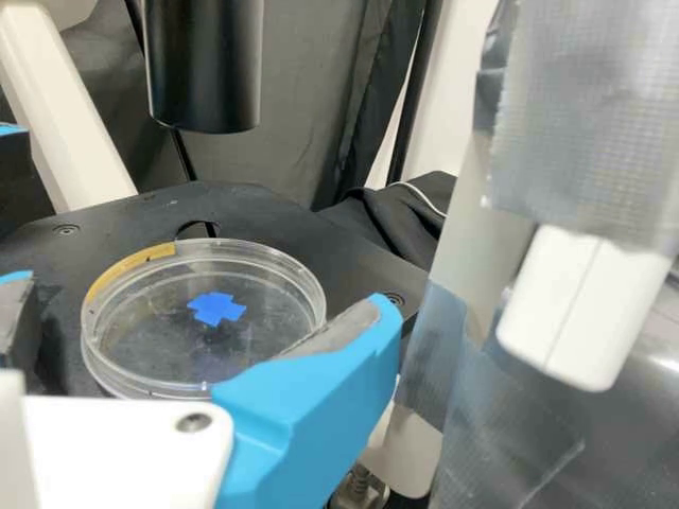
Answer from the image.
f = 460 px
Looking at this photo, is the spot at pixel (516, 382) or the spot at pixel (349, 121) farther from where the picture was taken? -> spot at pixel (349, 121)
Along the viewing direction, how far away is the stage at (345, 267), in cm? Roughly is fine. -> 27
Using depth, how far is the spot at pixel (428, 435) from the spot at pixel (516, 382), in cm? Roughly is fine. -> 6
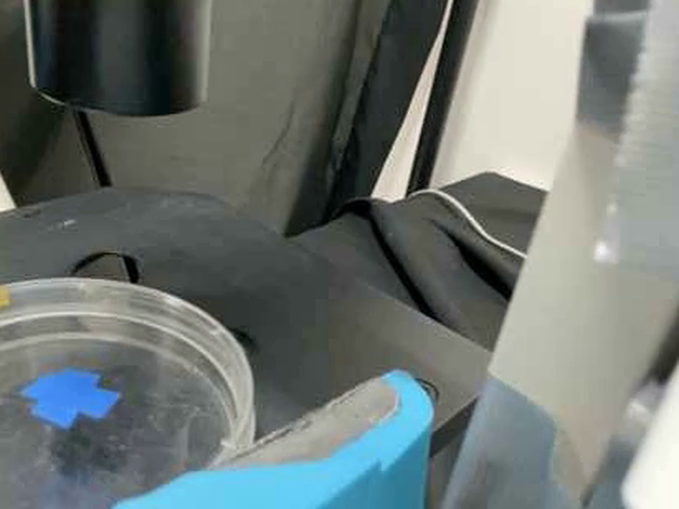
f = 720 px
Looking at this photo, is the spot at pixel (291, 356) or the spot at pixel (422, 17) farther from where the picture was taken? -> spot at pixel (422, 17)
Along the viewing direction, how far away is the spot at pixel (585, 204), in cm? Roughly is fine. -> 10
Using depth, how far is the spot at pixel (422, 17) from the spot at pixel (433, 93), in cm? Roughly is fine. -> 10
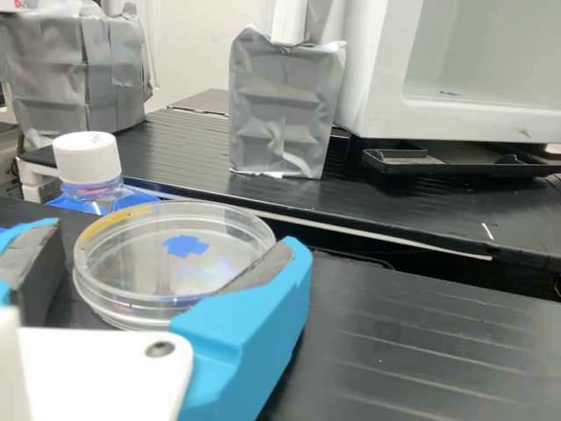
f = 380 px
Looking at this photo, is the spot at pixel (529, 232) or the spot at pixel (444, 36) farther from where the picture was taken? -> spot at pixel (444, 36)
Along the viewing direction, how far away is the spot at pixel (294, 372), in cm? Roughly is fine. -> 14
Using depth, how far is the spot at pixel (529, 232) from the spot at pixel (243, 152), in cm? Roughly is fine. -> 24
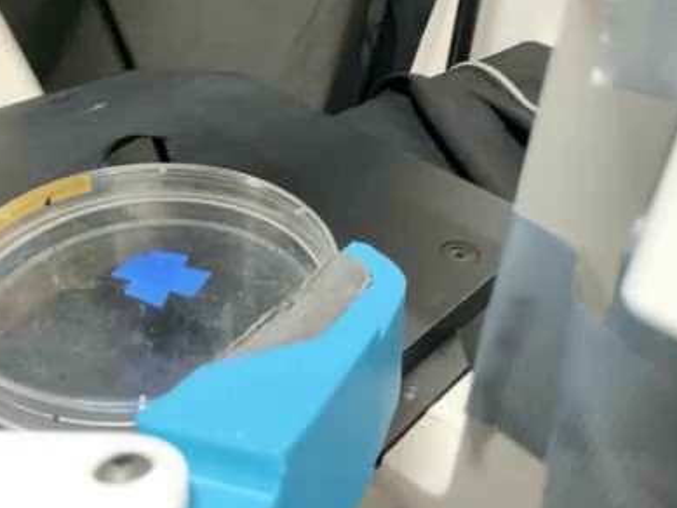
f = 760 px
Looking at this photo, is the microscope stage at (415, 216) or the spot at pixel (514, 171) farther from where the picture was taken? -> spot at pixel (514, 171)
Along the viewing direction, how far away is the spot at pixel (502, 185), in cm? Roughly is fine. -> 69
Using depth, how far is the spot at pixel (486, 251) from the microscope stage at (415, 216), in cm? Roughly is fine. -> 3
